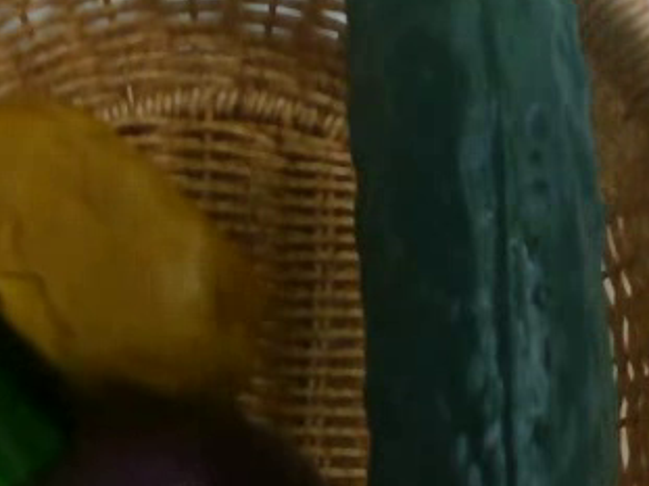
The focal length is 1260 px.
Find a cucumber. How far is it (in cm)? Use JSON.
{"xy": [481, 205], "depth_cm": 15.1}
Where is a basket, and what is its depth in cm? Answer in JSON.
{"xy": [170, 1], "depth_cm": 32.7}
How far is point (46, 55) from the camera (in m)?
0.334
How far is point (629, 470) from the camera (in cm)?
27.5
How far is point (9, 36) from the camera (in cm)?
33.0
